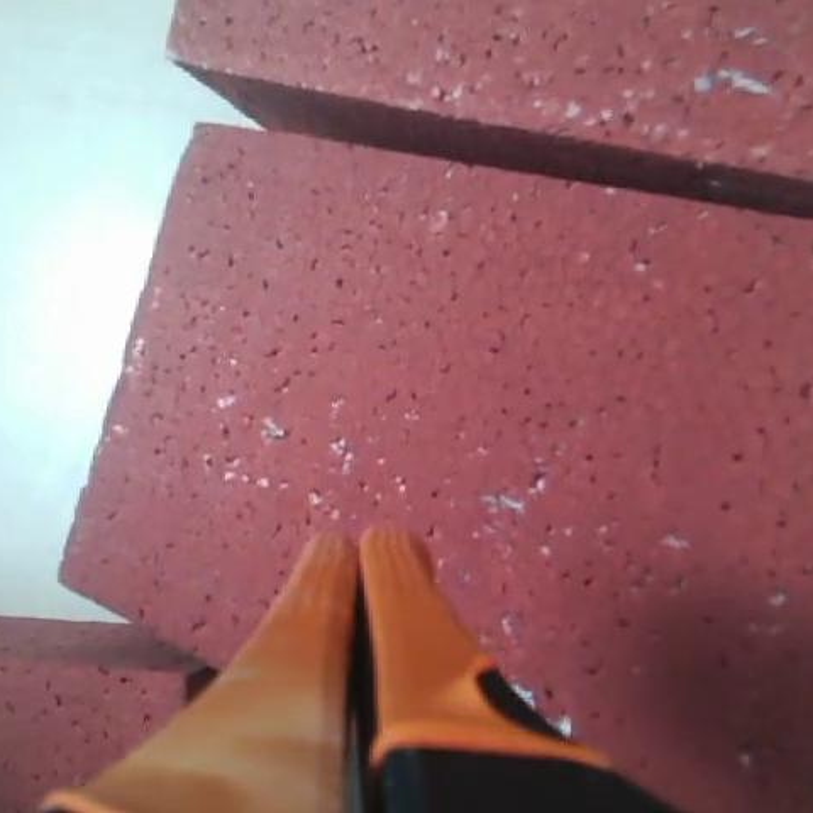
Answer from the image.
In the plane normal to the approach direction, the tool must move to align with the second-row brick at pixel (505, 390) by 28 mm to the right and 11 mm up.
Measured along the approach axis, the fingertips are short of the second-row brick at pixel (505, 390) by 50 mm.
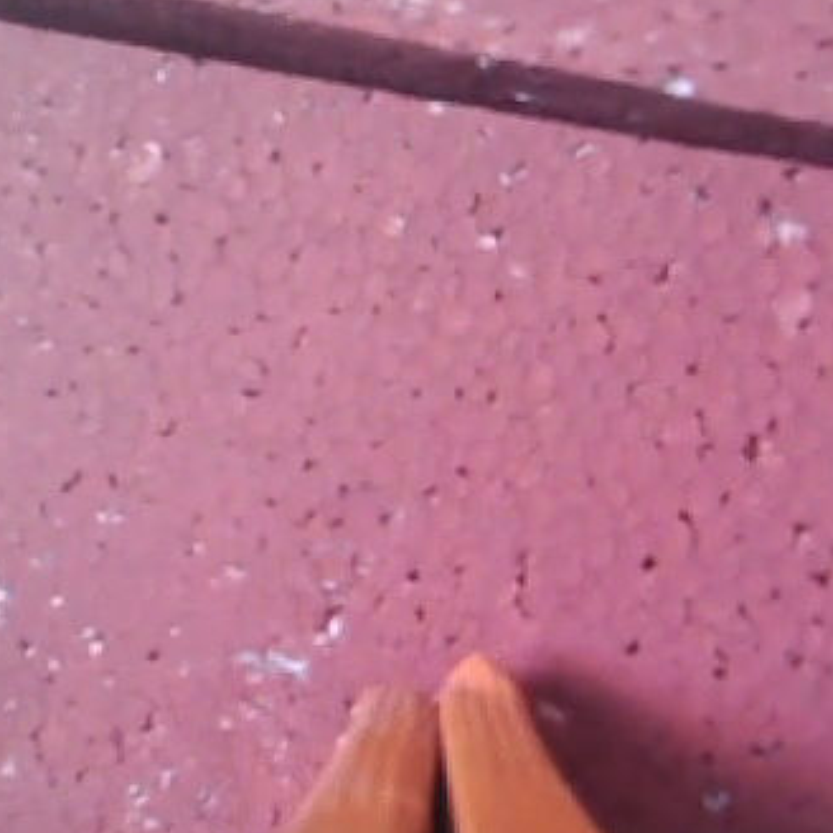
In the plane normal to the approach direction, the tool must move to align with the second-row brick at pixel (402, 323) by 4 mm to the left and 38 mm up.
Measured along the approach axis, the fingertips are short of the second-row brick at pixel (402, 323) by 26 mm.
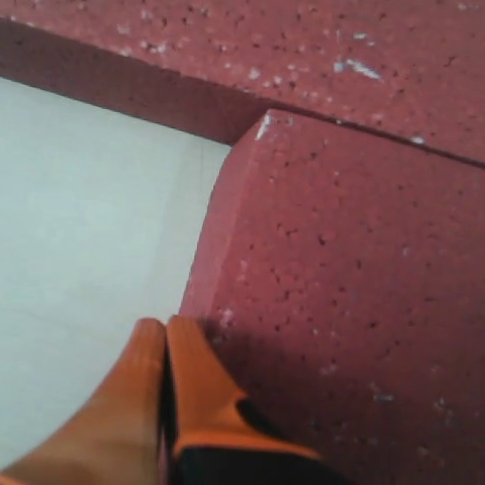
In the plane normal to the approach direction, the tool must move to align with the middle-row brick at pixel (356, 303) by 46 mm to the right and 10 mm up.
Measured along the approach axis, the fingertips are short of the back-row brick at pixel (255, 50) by 32 mm.
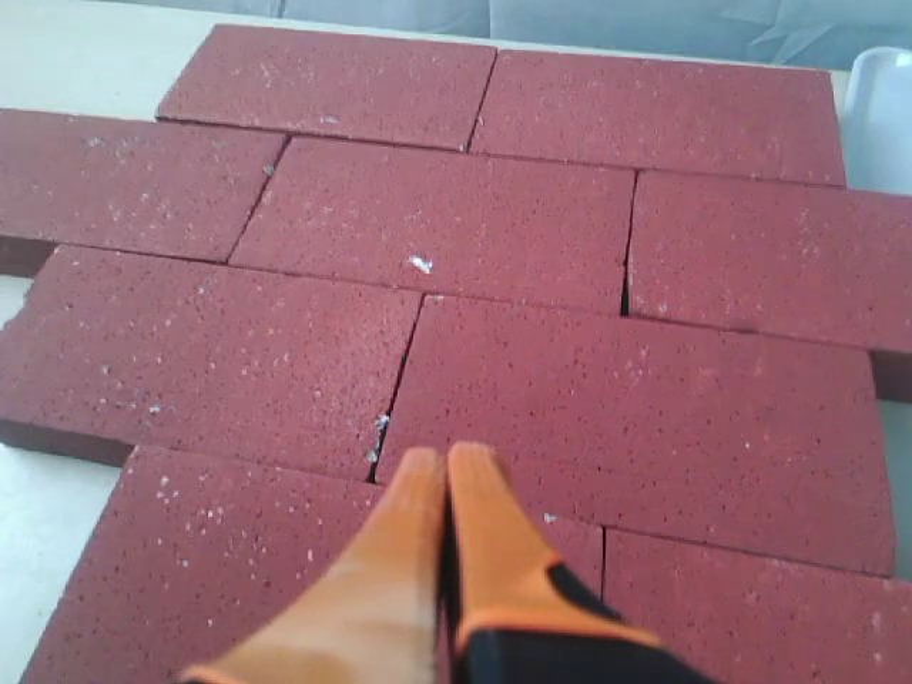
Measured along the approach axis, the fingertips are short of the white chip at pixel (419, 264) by 304 mm.
